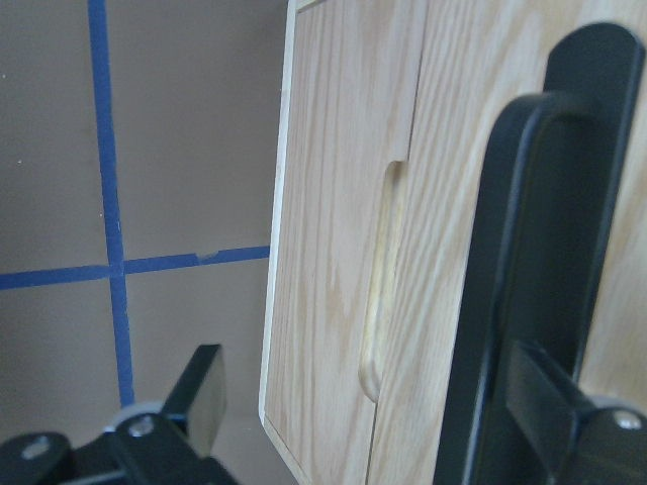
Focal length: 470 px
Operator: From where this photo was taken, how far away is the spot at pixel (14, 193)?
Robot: 281 mm
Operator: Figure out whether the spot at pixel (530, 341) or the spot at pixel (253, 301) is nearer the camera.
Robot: the spot at pixel (530, 341)
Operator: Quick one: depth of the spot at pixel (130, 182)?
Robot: 308 mm
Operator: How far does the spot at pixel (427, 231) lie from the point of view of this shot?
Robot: 199 mm
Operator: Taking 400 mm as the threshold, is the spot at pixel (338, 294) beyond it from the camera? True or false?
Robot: false
